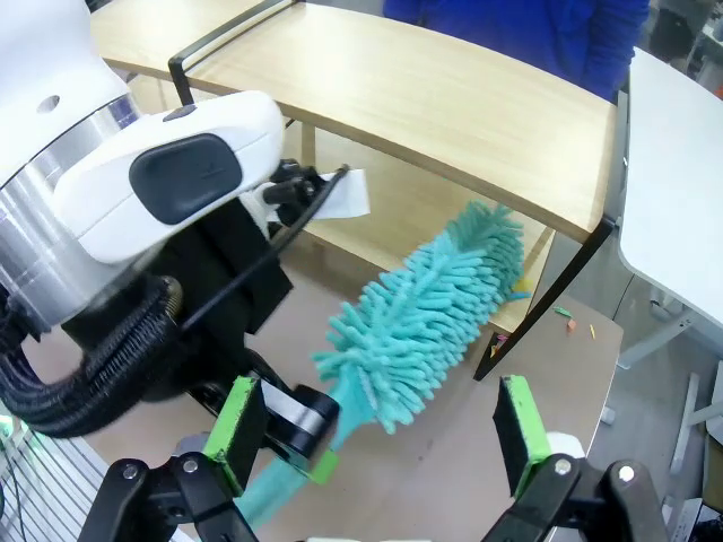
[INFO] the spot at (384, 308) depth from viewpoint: 30.7 centimetres
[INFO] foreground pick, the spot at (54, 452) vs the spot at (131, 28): the spot at (131, 28)
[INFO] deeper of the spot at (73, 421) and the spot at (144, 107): the spot at (144, 107)
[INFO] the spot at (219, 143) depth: 10.6 centimetres
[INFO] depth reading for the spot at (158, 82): 64.6 centimetres
